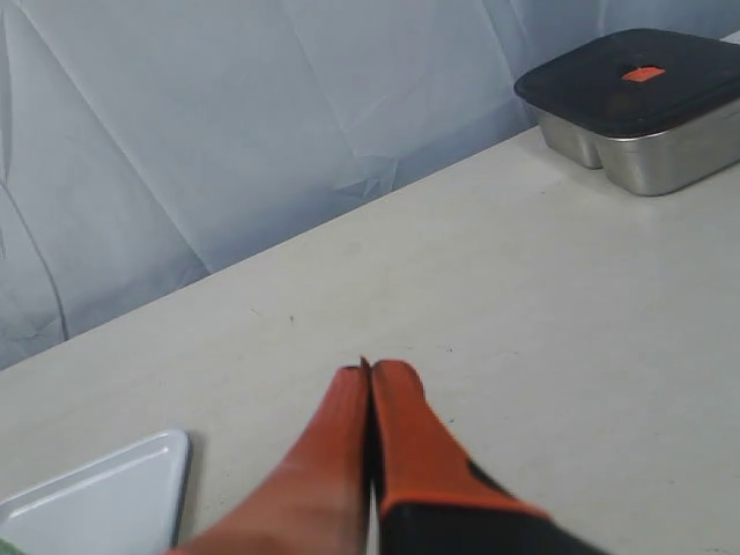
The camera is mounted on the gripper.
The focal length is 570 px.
Operator: Depth to the spot at pixel (735, 361), please. Give it in centimeters. Answer in a sentence.
Robot: The camera is separated from the spot at pixel (735, 361) by 32.0 centimeters.
Operator: From the camera's point of view, is the spot at pixel (68, 496) or the spot at pixel (183, 337) farther away? Answer in a sentence.
Robot: Depth comparison of the spot at pixel (183, 337) and the spot at pixel (68, 496): the farther is the spot at pixel (183, 337).
Operator: What's the camera's distance to the spot at pixel (212, 450)? Give it in centimeters. Answer in a sentence.
Robot: The distance from the camera to the spot at pixel (212, 450) is 41.6 centimeters.
Operator: Does the spot at pixel (578, 446) lie farther from the camera than the spot at pixel (36, 276)? Reply YES or NO.
Robot: NO
Operator: Tell me the distance from the viewpoint to the spot at pixel (78, 320). Give it in centimeters. Answer in a sentence.
Robot: From the look of it, the spot at pixel (78, 320) is 71.1 centimeters from the camera.
Operator: So how far is the spot at pixel (36, 276) from the spot at pixel (578, 446)? Give it in centimeters. Answer in a sentence.
Robot: Measured point to point, the spot at pixel (36, 276) and the spot at pixel (578, 446) are 62.4 centimeters apart.
